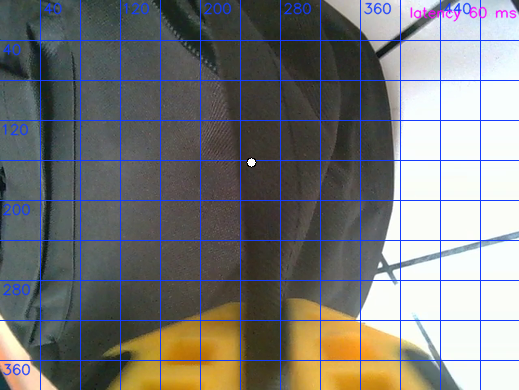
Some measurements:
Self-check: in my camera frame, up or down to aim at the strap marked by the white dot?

up

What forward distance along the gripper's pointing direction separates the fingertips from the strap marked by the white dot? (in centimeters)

1.1 cm

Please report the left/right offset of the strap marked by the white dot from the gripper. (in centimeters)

left 0.4 cm

